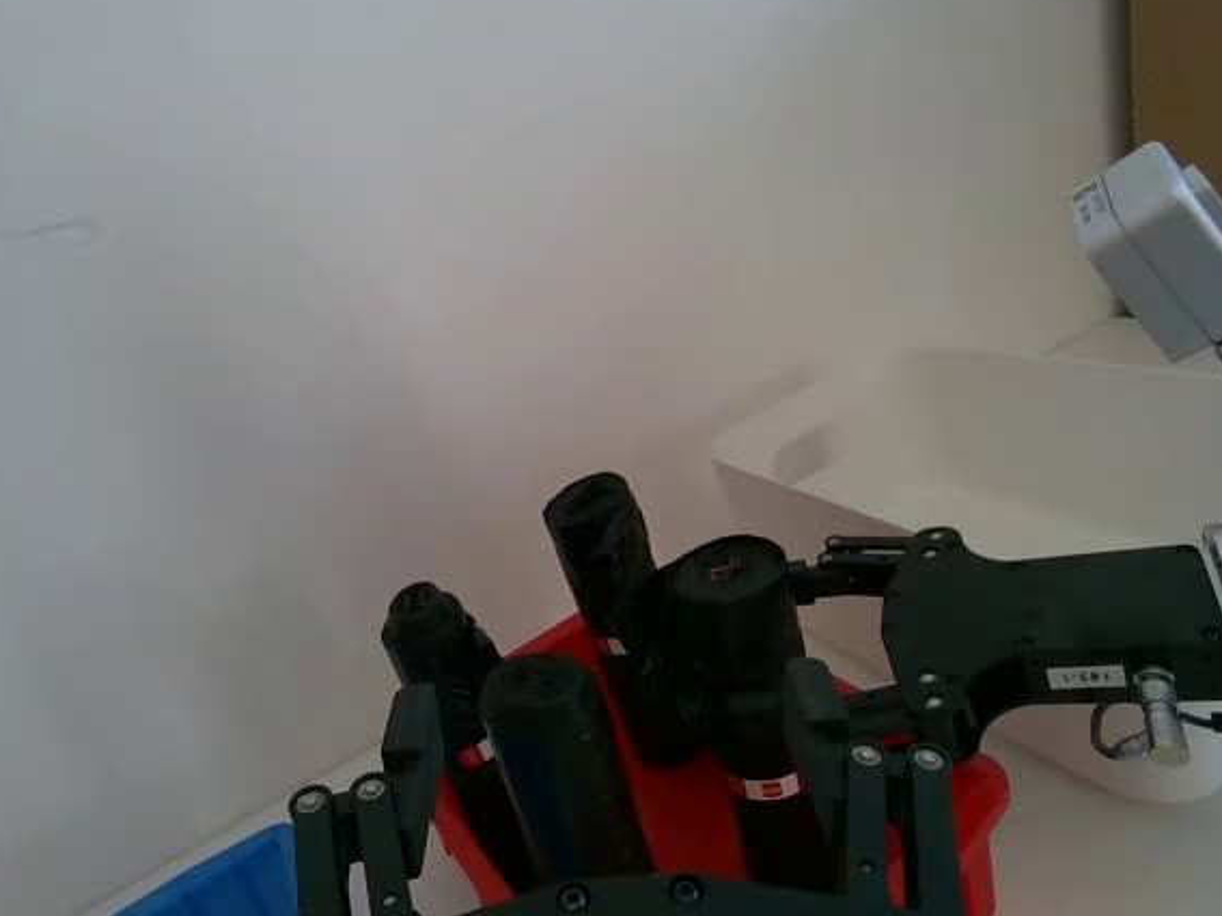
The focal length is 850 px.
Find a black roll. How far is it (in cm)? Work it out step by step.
Position in the image: (546, 718)
Endpoints: (508, 789), (617, 753)
Span in pixels = sqrt((617 - 508)^2 + (789 - 753)^2) = 115 px
True span: about 3.7 cm
Distance = focal length * true span / span in pixels = 850 * 3.7 / 115 = 27.3 cm
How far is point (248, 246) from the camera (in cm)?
45.6
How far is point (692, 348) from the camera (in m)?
0.606
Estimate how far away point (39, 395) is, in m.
0.419
